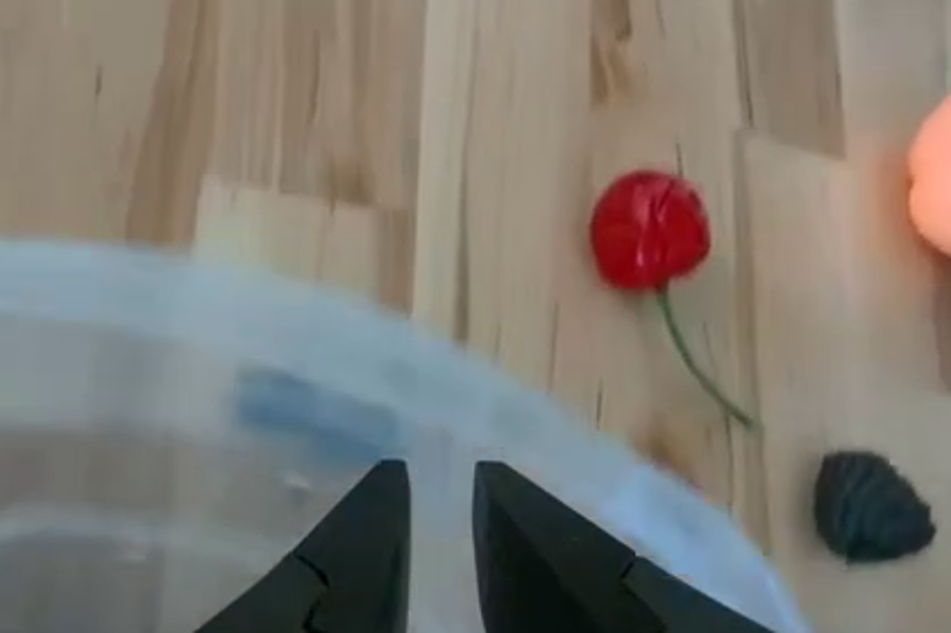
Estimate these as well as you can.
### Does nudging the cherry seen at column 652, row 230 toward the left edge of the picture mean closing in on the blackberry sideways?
No

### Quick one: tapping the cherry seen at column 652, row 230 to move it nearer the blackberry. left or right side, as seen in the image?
Left

